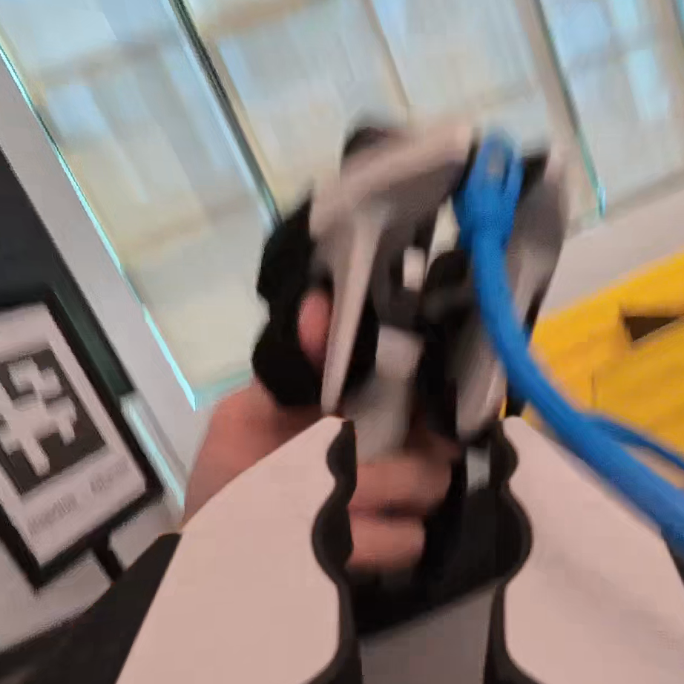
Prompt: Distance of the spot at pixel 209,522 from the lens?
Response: Its depth is about 96 millimetres.

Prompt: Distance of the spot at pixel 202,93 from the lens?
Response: Its depth is about 2958 millimetres.

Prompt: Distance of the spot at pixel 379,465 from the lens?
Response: Its depth is about 183 millimetres.

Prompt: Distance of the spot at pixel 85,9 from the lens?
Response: Its depth is about 2915 millimetres.

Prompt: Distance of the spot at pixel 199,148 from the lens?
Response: Its depth is about 2953 millimetres.

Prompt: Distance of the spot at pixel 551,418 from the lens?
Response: Its depth is about 80 millimetres.

